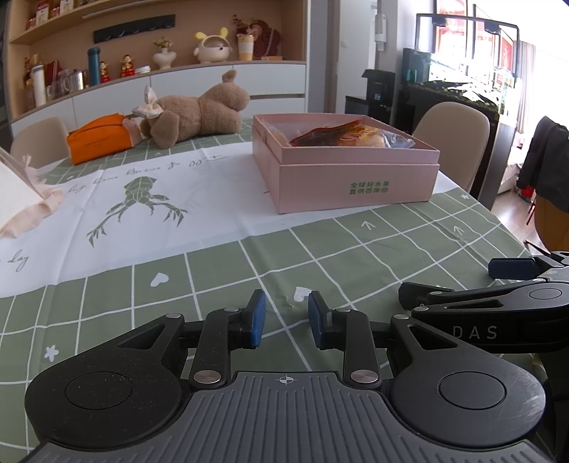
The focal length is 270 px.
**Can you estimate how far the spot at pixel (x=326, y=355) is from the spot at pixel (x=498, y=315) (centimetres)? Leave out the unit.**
9.6

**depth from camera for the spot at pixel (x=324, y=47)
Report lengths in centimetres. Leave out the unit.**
251.9

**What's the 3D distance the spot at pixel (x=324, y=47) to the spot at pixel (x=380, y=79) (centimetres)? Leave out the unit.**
113.3

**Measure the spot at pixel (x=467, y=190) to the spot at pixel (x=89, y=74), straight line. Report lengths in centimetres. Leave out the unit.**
175.7

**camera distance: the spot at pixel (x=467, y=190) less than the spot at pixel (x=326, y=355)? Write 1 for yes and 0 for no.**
0

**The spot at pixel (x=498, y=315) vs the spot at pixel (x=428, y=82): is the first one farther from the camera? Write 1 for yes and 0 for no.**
0

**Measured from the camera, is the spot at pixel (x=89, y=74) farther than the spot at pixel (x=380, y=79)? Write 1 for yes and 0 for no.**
0

